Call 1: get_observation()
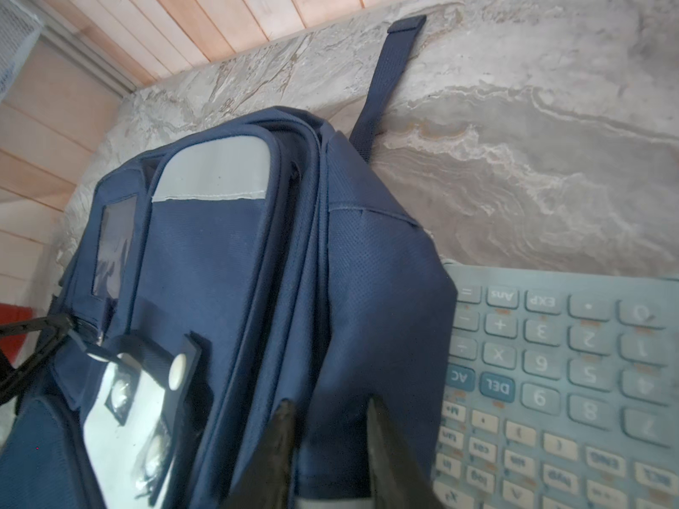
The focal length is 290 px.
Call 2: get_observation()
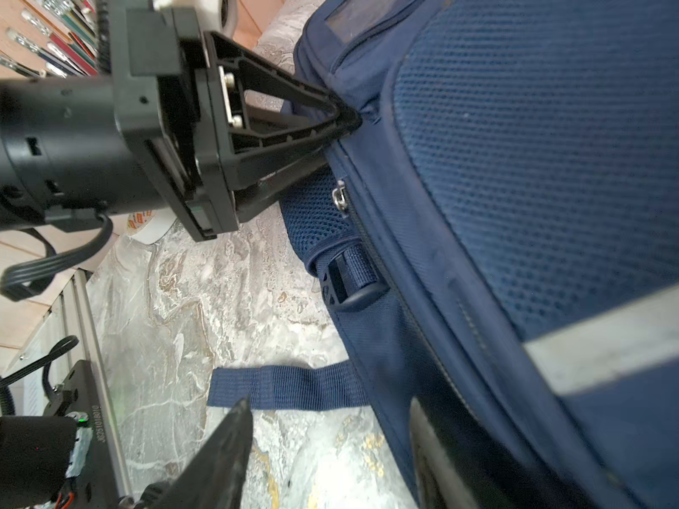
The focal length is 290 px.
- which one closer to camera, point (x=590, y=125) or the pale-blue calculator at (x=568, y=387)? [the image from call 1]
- the pale-blue calculator at (x=568, y=387)
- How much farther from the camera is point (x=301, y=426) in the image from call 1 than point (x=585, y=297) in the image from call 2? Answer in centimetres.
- 2.0 centimeters
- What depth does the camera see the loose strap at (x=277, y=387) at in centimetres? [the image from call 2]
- 18.6 centimeters
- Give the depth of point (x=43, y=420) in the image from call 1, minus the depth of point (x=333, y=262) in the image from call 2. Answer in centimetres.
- 3.5 centimeters
